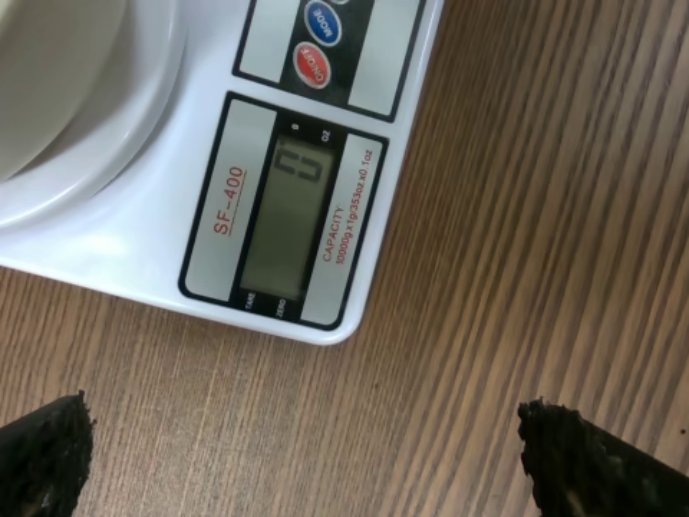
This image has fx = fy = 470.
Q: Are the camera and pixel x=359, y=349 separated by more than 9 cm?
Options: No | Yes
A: Yes
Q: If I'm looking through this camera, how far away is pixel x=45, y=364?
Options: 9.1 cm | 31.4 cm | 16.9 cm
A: 16.9 cm
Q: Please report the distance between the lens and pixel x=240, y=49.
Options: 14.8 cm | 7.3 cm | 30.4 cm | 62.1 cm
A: 14.8 cm
